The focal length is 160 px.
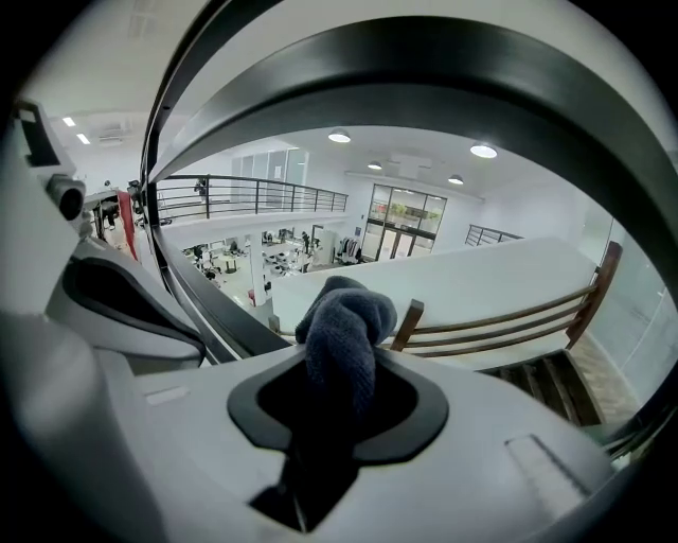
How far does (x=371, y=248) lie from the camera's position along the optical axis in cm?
805.3

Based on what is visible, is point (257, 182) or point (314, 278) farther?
point (257, 182)

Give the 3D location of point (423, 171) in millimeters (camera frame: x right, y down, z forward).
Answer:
(3205, -3813, 5492)

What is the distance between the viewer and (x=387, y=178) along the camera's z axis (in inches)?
246.35

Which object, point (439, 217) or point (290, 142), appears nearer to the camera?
point (290, 142)

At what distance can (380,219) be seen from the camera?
7.432 meters

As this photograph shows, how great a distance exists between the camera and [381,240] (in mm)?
7710

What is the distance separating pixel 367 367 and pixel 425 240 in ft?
25.710

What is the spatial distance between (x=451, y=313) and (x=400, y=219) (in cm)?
648.3

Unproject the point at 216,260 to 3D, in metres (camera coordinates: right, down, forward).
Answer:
(-5.816, -0.254, 6.182)

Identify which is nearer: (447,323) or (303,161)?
(447,323)

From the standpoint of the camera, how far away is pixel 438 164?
4769mm

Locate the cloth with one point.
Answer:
(343, 329)

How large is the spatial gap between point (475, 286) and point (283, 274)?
5.181 meters

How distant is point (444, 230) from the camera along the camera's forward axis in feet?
20.444

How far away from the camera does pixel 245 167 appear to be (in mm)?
5782

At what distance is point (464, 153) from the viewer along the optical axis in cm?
344.9

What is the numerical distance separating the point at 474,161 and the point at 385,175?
354.3 centimetres
